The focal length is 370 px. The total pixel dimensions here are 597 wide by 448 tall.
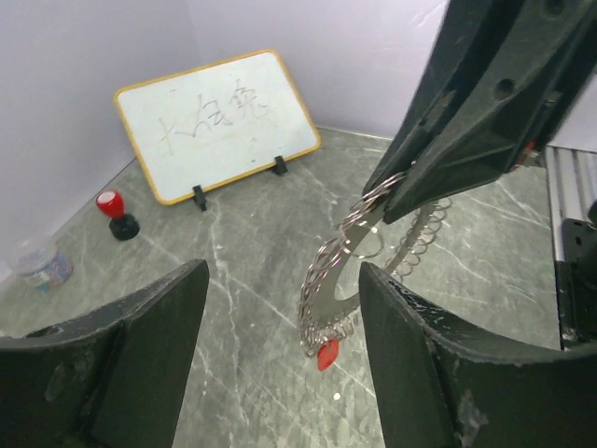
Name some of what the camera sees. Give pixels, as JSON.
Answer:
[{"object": "red-headed key", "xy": [326, 355]}, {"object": "keyring", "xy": [322, 280]}]

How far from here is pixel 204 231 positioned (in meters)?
0.56

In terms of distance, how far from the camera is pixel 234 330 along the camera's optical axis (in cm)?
44.9

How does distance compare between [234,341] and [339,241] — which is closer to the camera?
[339,241]

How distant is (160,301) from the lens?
10.1cm

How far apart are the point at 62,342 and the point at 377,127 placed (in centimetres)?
75.2

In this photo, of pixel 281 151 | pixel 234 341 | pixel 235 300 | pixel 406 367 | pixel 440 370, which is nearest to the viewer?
pixel 440 370

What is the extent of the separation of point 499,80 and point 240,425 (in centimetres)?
37.6

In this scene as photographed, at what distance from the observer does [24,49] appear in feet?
1.60

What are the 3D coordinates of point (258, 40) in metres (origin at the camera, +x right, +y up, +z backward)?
(-0.077, 0.369, -0.721)

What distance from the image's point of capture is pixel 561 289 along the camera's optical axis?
46.0cm

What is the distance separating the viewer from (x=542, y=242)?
515mm

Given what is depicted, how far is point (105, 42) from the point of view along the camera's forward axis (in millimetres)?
595

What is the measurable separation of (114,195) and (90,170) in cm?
16.6

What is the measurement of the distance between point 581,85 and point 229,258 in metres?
0.44

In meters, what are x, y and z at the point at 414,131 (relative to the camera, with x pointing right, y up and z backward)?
(0.060, 0.049, -0.186)

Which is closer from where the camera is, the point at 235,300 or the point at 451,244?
the point at 235,300

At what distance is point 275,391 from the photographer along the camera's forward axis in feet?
1.30
